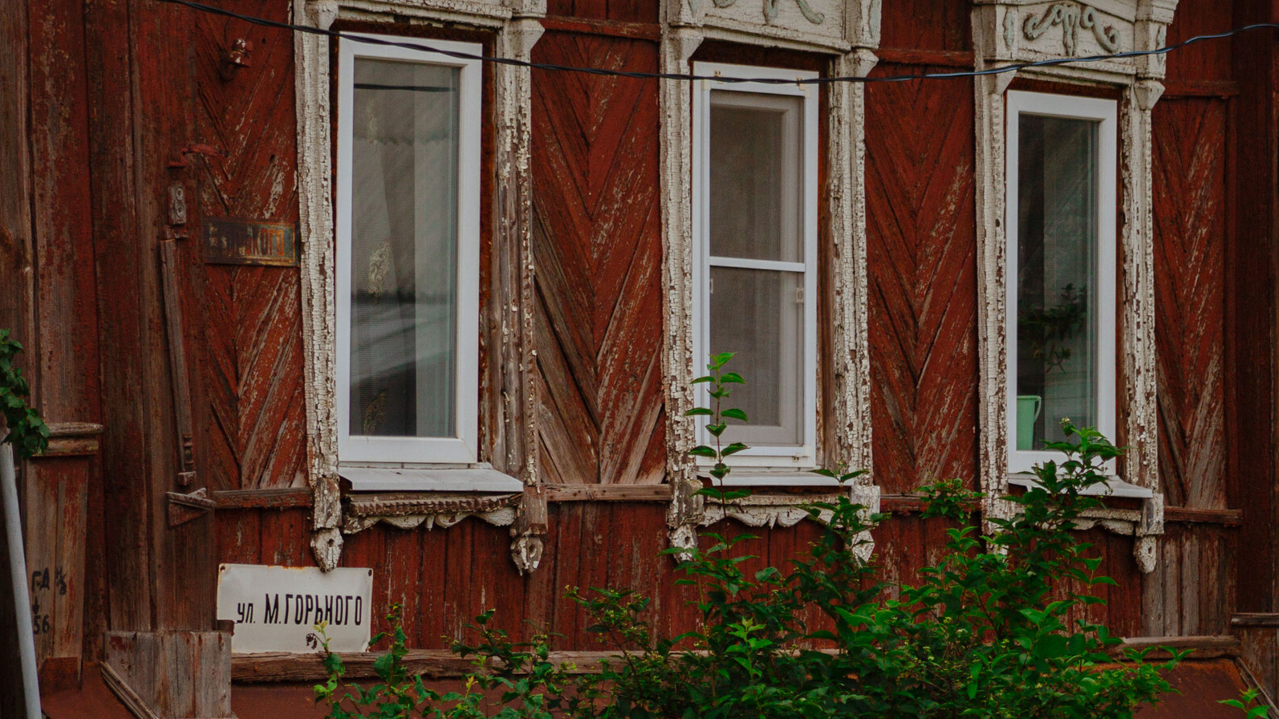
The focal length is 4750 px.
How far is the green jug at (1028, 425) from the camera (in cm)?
1998.4
